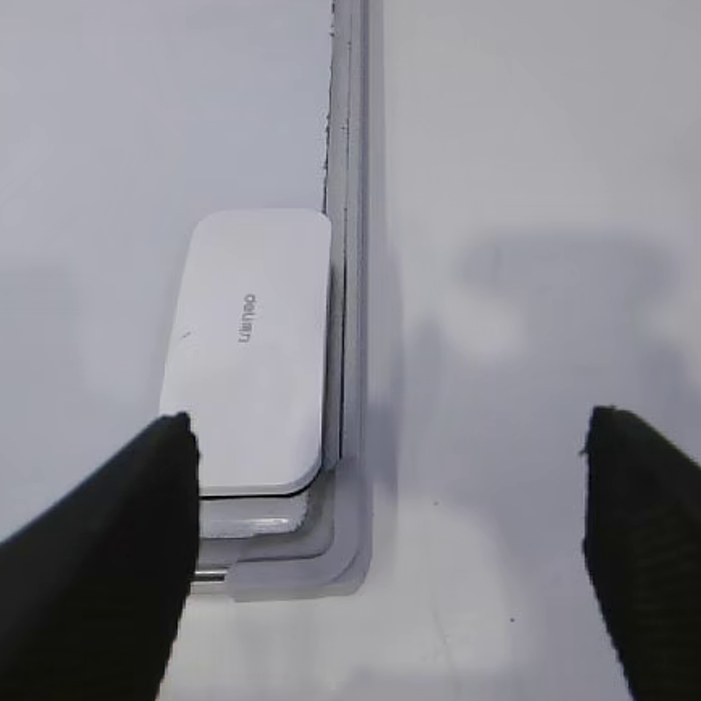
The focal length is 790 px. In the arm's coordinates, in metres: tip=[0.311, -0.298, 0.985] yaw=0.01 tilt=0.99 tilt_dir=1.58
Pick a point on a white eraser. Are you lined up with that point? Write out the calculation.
White eraser: pixel (247, 349)
Where the gripper would land if lowered vertically: (379, 657)
Offset right in the image: about -0.051 m
Offset up in the image: about 0.105 m
Image right, in the arm's axes = (cos(yaw), sin(yaw)) = (cos(0.01), sin(0.01)) = (1.000, 0.010)
Image up, in the arm's axes = (-sin(yaw), cos(yaw)) = (-0.010, 1.000)
Move = offset right * image right + offset up * image up = -0.051 * (1.000, 0.010) + 0.105 * (-0.010, 1.000) = (-0.052, 0.104) m
New position = tip + move = (0.311, -0.298) + (-0.052, 0.104) = (0.259, -0.194) m
Distance to move = sqrt((-0.052)^2 + 0.104^2) = 0.116 m
Lined up (within 0.02 m)? 0.116 >= 0.02, so no
